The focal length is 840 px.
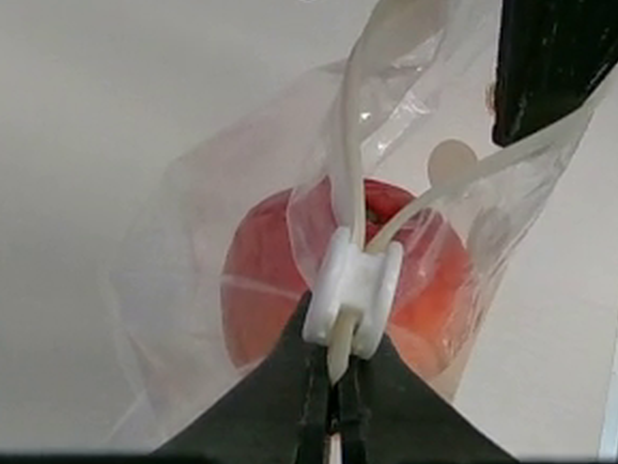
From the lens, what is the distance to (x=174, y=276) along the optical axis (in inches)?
15.16

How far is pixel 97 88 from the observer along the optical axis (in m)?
0.418

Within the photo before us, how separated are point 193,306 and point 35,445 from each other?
0.087m

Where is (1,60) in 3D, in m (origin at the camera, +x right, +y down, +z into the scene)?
(-0.151, -0.085, 0.416)

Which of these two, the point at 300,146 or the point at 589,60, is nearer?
the point at 589,60

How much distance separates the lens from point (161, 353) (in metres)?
0.370

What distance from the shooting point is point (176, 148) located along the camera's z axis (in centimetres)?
41.2

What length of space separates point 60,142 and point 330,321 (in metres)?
0.311

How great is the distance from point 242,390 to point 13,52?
0.365 metres

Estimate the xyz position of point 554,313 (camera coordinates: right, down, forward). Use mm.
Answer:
(122, 40, 408)

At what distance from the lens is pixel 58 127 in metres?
0.406

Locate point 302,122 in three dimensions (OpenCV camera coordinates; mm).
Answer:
(-3, -56, 428)

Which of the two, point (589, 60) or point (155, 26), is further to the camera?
point (155, 26)

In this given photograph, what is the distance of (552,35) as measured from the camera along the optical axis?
0.400 feet

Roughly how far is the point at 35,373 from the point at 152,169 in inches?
4.26

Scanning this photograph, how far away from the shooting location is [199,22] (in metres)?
0.444

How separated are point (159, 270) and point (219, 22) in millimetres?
144

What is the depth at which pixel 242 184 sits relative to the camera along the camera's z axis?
1.344 feet

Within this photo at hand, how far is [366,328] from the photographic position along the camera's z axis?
120mm

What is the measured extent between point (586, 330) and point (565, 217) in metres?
0.062
